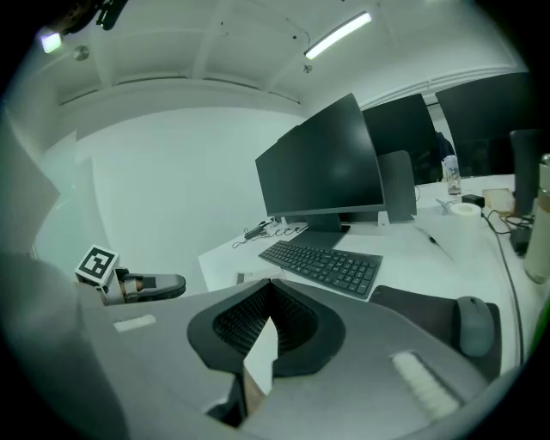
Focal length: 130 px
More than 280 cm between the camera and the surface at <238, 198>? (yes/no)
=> No
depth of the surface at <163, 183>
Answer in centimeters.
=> 109 cm
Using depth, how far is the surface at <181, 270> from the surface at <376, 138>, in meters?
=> 1.80 m
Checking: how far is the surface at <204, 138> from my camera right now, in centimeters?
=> 131 cm
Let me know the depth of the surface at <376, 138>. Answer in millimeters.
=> 369 mm
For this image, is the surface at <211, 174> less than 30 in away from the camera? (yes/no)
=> No
